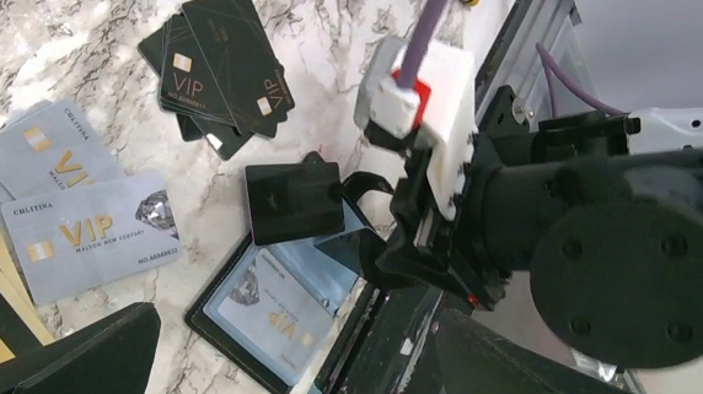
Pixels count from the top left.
(1) Give your best guess for how wide the thin card located at (84, 237) is.
Solution: 2.1 inches
(2) How far from the camera would you say the thin card located at (84, 237) is?
Solution: 10.2 inches
(3) Actual length of the thin card located at (84, 237), please.
Solution: 3.3 inches
